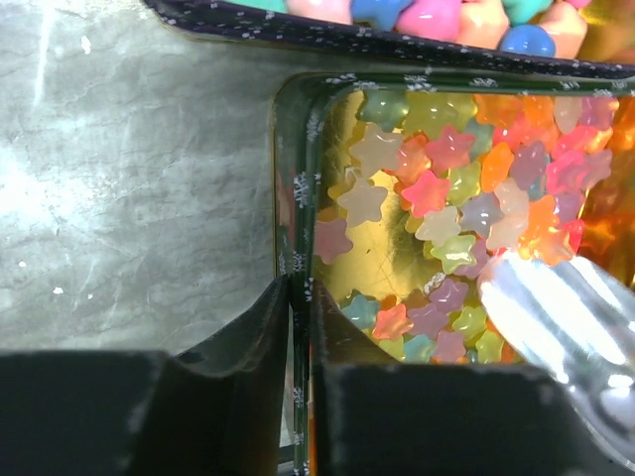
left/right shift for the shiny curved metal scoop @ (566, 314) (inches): right 5
